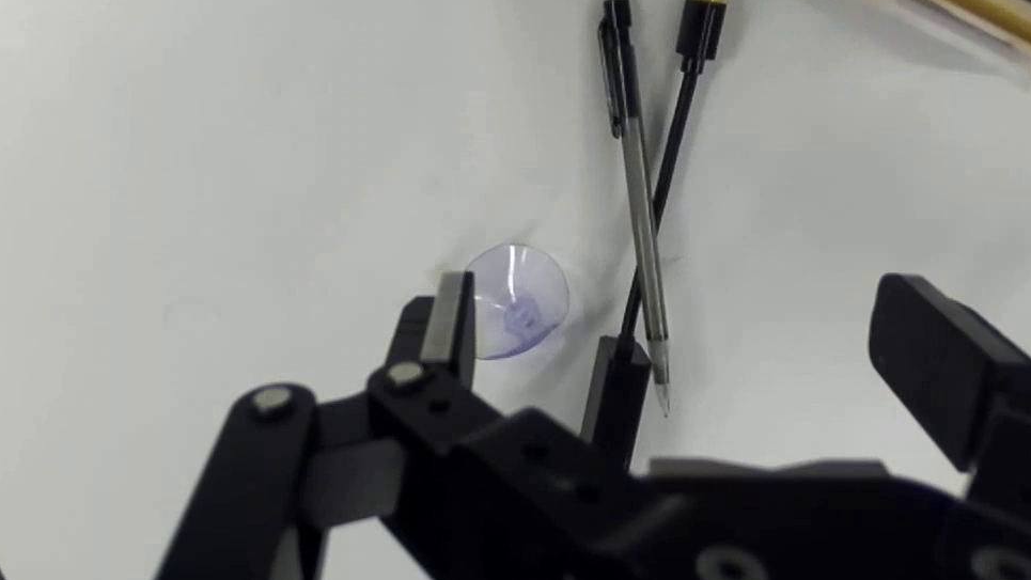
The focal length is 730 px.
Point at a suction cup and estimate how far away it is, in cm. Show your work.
Location: (519, 303)
Edge pixels: (515, 243), (526, 352)
Size in pixels = sqrt((526 - 515)**2 + (352 - 243)**2) = 110 px
Real size ~ 4.4 cm
Distance = focal length * real size / size in pixels = 730 * 4.4 / 110 = 29.2 cm
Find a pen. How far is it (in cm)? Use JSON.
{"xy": [643, 200], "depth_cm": 25.8}
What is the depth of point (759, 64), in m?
0.253
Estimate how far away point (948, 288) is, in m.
0.278
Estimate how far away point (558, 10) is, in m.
0.246
